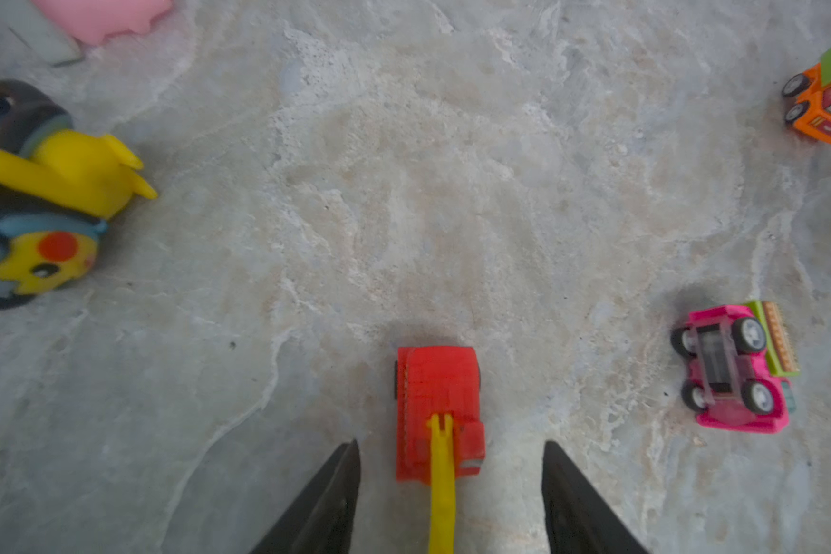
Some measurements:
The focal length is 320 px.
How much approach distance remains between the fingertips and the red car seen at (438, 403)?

approx. 0.011 meters

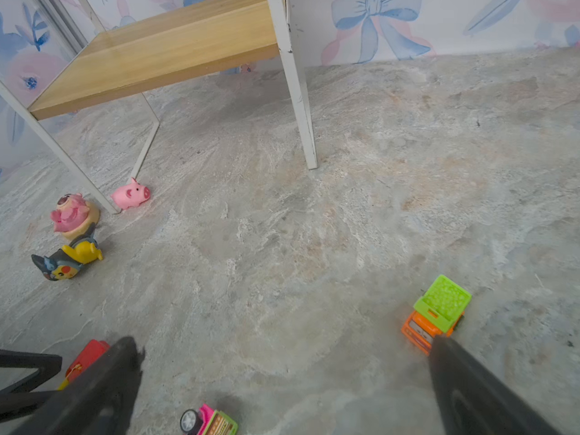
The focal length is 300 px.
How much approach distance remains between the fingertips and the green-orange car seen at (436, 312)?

approx. 0.093 meters

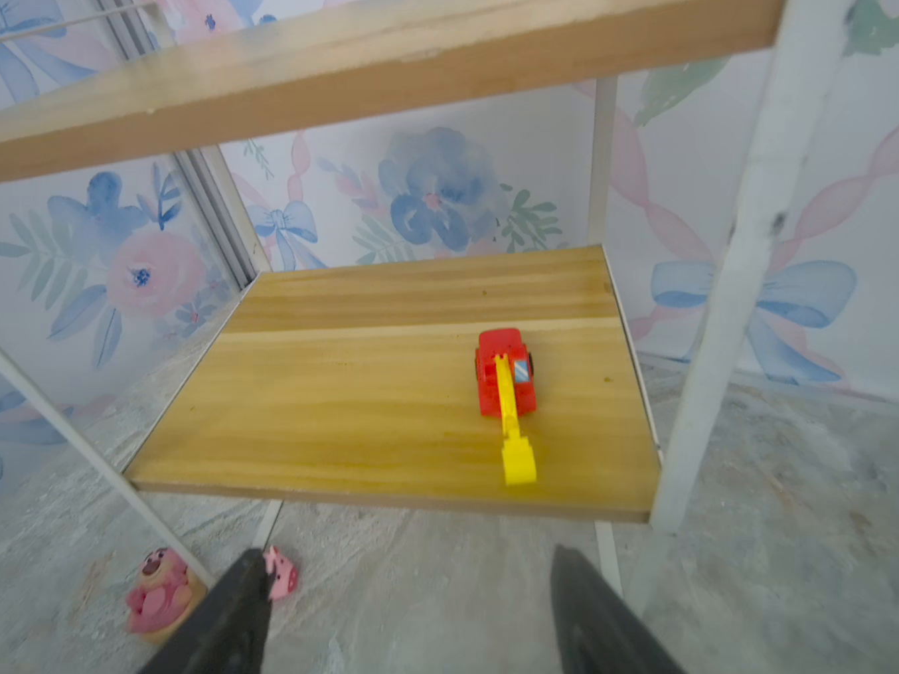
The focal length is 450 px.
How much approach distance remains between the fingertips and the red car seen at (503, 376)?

approx. 0.123 meters

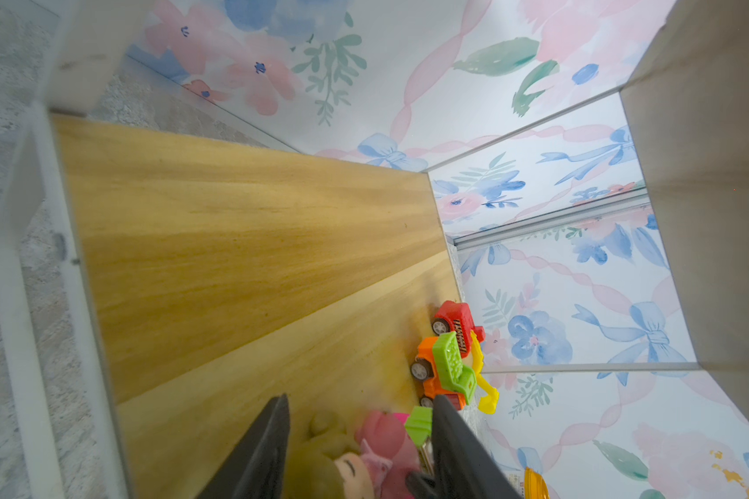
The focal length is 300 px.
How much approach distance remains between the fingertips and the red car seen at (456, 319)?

approx. 0.122 meters

